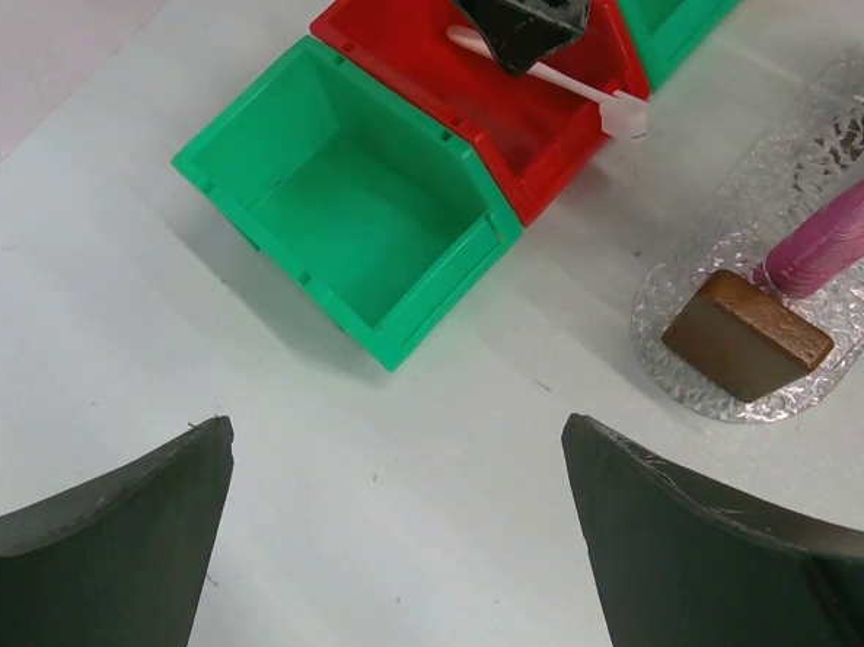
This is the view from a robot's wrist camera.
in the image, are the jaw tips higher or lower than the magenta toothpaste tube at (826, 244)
lower
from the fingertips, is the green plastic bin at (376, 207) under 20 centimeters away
nope
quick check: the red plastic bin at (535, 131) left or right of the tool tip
right
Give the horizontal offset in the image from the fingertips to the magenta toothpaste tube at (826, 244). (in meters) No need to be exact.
0.18 meters to the right
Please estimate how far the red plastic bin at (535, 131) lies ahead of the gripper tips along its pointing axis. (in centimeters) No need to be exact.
29 centimeters
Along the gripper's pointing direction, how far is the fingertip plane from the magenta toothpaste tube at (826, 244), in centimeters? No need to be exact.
10 centimeters
